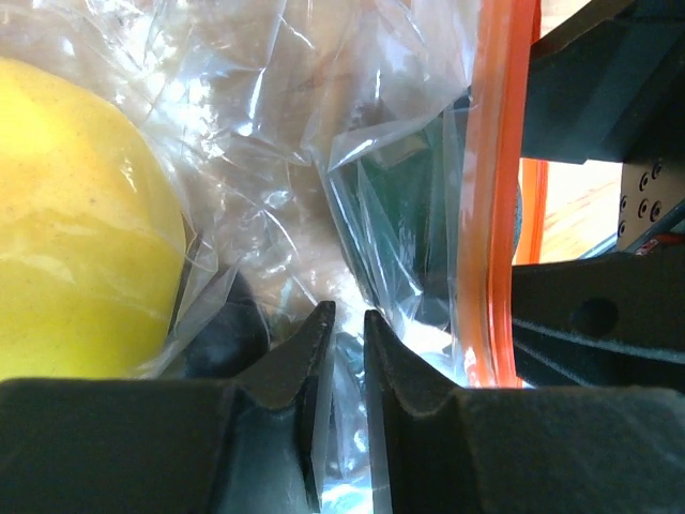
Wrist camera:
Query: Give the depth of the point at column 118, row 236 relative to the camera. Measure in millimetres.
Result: That's 115 mm.
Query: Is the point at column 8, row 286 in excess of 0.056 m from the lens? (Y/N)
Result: Y
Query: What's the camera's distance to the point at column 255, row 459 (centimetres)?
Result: Around 4.5 cm.
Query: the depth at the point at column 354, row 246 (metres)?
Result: About 0.157 m from the camera.
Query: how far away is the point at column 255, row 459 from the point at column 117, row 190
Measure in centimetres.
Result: About 9.8 cm, straight-line.
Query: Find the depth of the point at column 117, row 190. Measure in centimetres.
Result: The depth is 11.5 cm.
